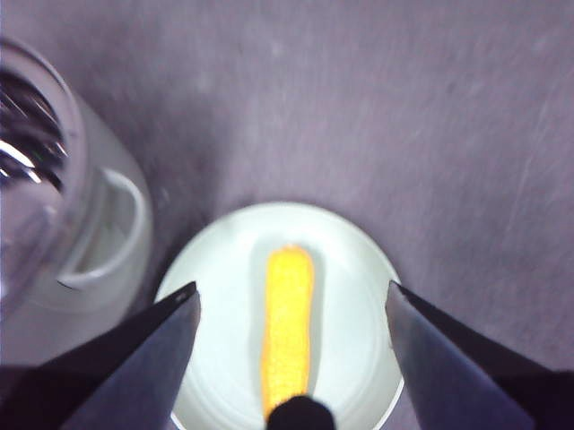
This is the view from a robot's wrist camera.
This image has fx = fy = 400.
**Is the lid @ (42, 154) to the left or right of the plate @ (355, 380) in the image?**
left

**With the corn as the reference, is the lid to its left or right in the image?**
left

**In the image, going from the plate @ (355, 380) to the lid, is the direction up or down?**
up

